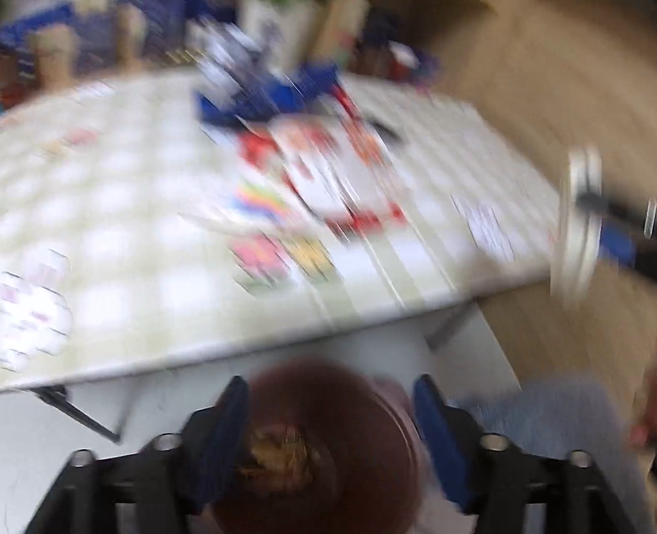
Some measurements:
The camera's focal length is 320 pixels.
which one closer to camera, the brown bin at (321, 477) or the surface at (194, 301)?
the surface at (194, 301)
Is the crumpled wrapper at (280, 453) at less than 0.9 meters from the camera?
yes
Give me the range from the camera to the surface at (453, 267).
about 0.301 meters
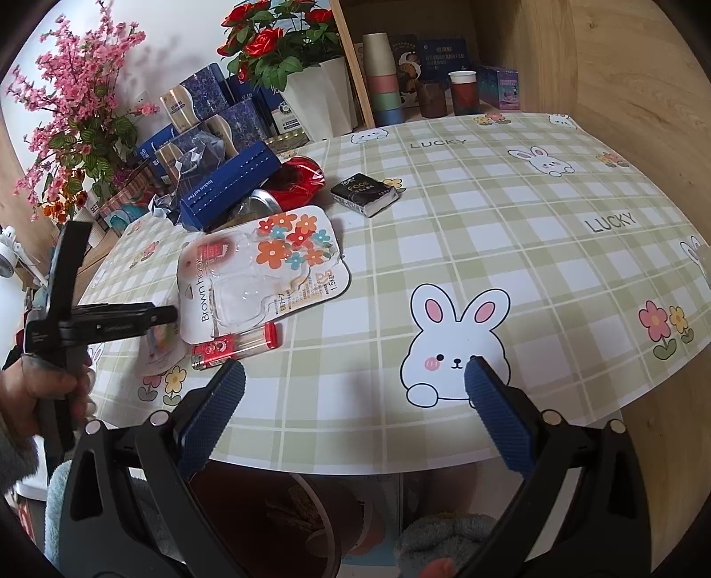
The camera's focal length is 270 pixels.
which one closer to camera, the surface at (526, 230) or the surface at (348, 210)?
the surface at (526, 230)
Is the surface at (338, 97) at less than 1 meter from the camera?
yes
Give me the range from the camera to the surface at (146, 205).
about 0.676 meters
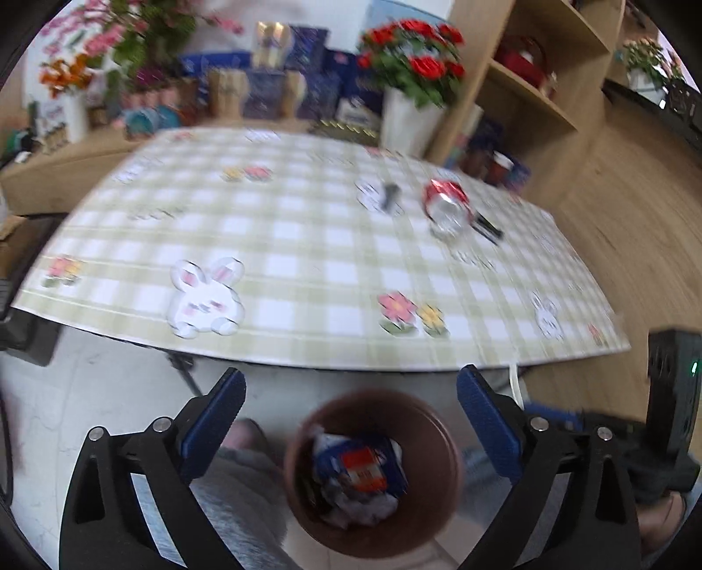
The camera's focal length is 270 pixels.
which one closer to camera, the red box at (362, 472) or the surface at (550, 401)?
the red box at (362, 472)
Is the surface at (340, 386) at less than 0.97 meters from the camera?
yes
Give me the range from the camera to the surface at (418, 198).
about 0.471 meters
